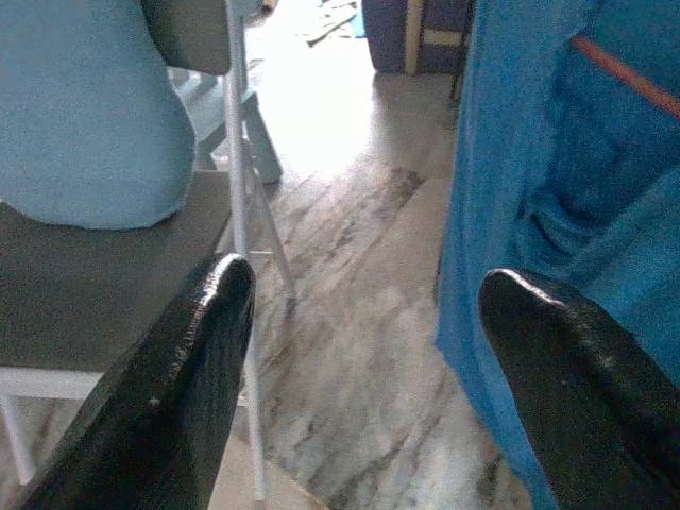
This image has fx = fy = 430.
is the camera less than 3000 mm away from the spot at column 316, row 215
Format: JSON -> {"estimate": true}
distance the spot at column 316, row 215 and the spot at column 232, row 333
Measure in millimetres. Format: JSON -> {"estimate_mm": 1086}
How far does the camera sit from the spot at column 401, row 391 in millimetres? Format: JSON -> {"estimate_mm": 830}
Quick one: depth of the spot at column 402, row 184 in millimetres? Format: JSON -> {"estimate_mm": 1228}
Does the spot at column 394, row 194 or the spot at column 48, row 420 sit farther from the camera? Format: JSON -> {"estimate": "spot at column 394, row 194"}
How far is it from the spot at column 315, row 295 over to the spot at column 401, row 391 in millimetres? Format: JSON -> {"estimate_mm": 288}
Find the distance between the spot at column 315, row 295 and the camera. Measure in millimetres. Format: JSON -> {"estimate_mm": 983}
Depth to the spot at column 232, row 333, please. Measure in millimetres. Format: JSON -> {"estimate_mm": 80}
